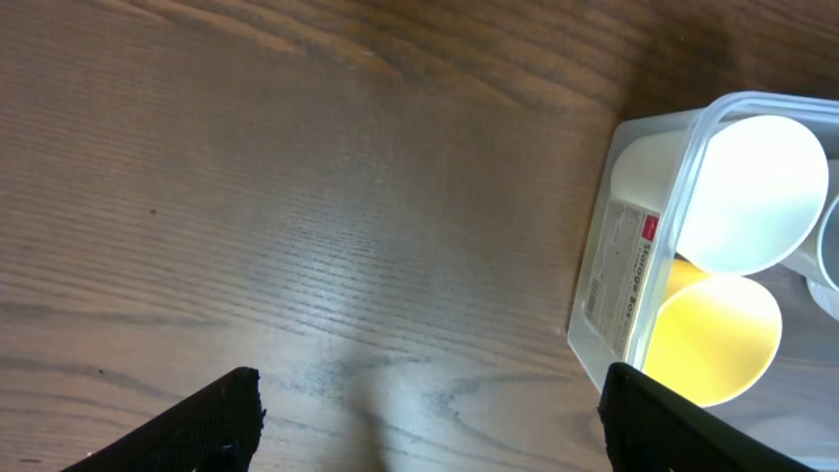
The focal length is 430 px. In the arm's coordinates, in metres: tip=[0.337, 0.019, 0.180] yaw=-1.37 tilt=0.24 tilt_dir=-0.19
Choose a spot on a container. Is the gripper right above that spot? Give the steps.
Container: at (633, 234)
Going straight down, the gripper lands at: (394, 222)
Gap right in the image ≈ 0.127 m
Gap up in the image ≈ 0.005 m (as if seen from straight overhead; perspective puts the point's pixel below the landing spot)
Image right, in the arm's axes = (cos(yaw), sin(yaw)) = (cos(-1.37), sin(-1.37)) = (0.199, -0.980)
Image up, in the arm's axes = (-sin(yaw), cos(yaw)) = (0.980, 0.199)
Move = gap right × image right + gap up × image up = 0.127 × (0.199, -0.980) + 0.005 × (0.980, 0.199) = (0.030, -0.123) m
Target = tip + move = (0.337, 0.019) + (0.030, -0.123) = (0.367, -0.104) m
Distance to move = √(0.030² + (-0.123)²) = 0.127 m
Lined up (within 0.02 m)? 0.127 ≥ 0.02, so no
